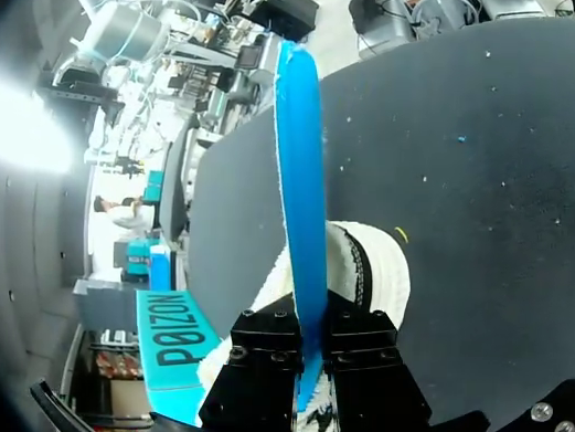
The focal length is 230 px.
nearer the camera? the spot at pixel (151, 284) or the blue-backed insole at (304, 212)
Answer: blue-backed insole at (304, 212)
please estimate depth for the spot at pixel (229, 326)
Measure in cm. Number only.
Answer: 34.5
which is nearer, the spot at pixel (464, 126) or the spot at pixel (322, 281)
Answer: spot at pixel (322, 281)
Does the spot at pixel (192, 250) or the spot at pixel (415, 140) sit farther from the camera?
Answer: spot at pixel (192, 250)
Measure the blue-backed insole at (304, 212) to the spot at pixel (415, 140), straight line. Measure in cm. Number only.
Answer: 11.0
What's the range from the camera to the spot at pixel (428, 347) in cm? Number only.
Answer: 10.6
